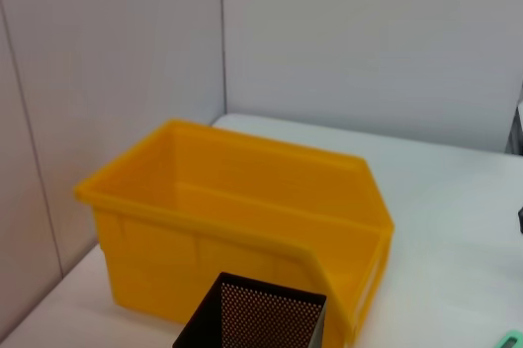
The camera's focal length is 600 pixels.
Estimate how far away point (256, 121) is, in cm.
84.8
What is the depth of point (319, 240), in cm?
54.6
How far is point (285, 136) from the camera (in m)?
0.81
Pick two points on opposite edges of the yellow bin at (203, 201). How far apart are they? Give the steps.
Actual size ~ 25.2 cm
Edges: (79, 199), (385, 264)
Size in pixels = sqrt((385 - 79)**2 + (264 - 199)**2) = 313 px
